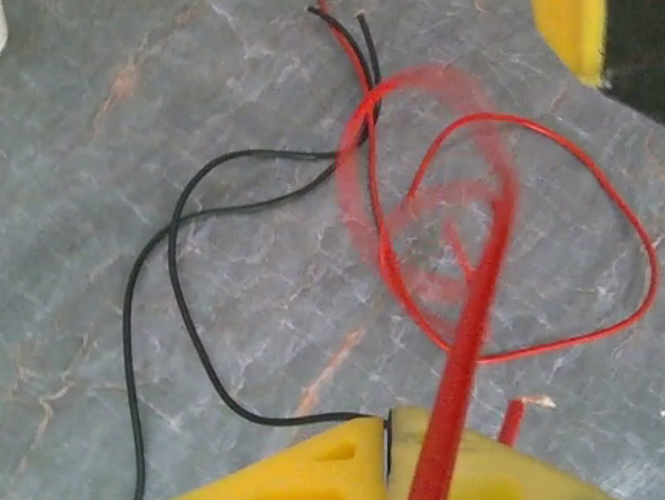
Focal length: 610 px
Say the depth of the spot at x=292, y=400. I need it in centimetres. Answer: 27.4 centimetres
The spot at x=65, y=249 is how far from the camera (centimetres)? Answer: 28.4 centimetres
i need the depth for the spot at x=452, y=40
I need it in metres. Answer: 0.321 metres
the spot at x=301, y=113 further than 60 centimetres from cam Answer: no
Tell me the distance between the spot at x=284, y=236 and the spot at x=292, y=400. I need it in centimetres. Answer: 7.5 centimetres
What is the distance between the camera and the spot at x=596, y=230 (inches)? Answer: 11.8 inches
